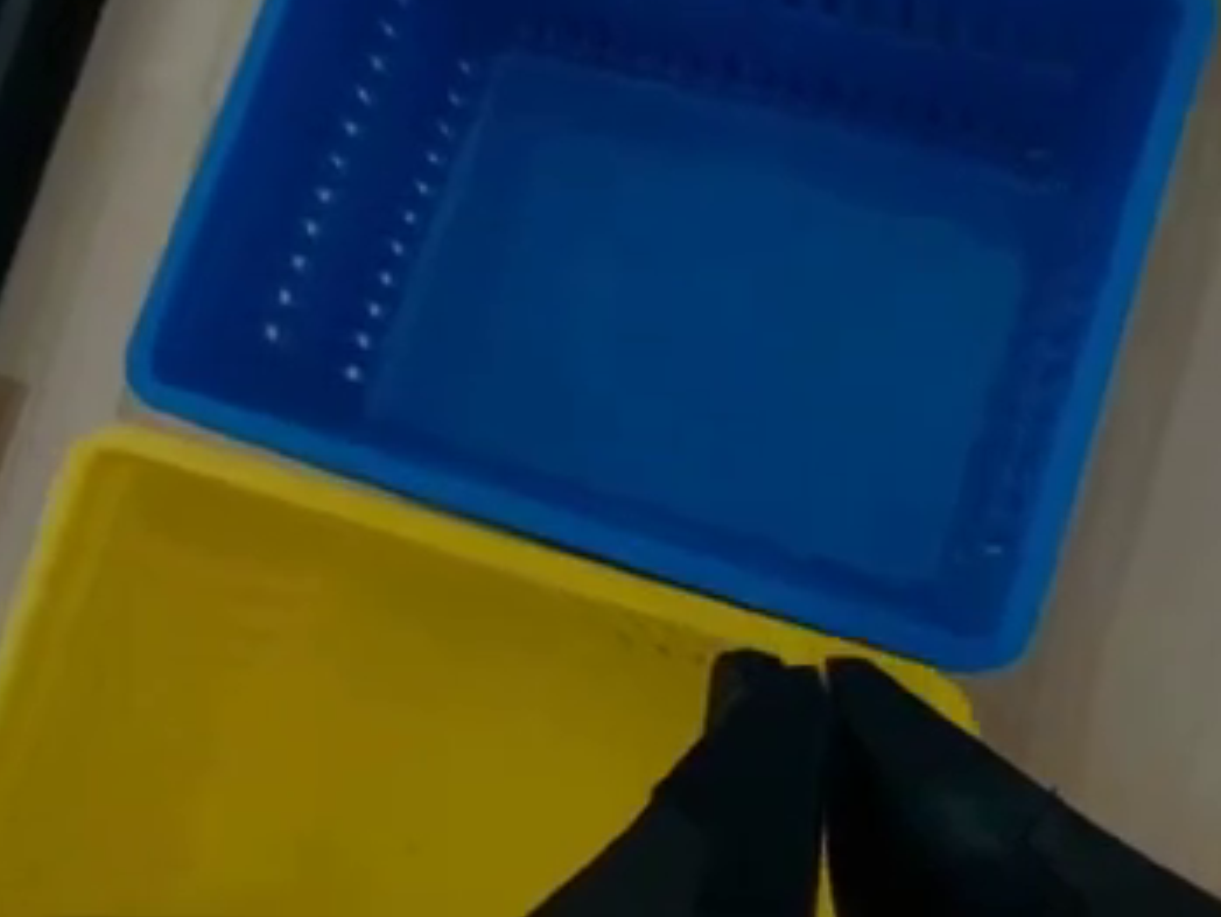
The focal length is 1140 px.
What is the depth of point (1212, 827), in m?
0.222
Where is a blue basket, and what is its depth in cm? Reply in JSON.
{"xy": [652, 267], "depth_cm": 24.6}
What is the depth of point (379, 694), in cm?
23.8
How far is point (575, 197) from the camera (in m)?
0.250
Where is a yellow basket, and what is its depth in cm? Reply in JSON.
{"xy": [344, 705], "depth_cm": 23.8}
